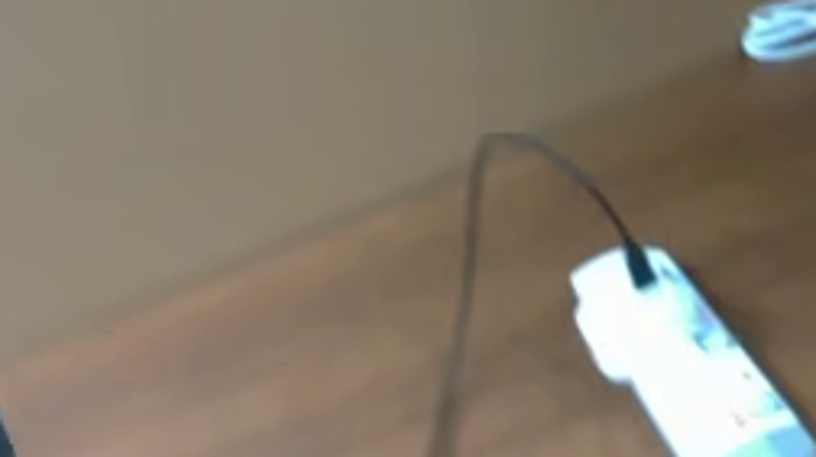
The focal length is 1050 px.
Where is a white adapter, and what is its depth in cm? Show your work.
Position in the image: (662, 341)
Edges: (650, 412), (740, 344)
Size in pixels = √((740 − 650)² + (412 − 344)²) = 113 px
Real size ≈ 6.9 cm
Distance = focal length × real size / size in pixels = 1050 × 6.9 / 113 = 64.1 cm
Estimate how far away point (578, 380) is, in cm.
65.8
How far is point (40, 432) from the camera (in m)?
0.766
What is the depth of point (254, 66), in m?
0.784
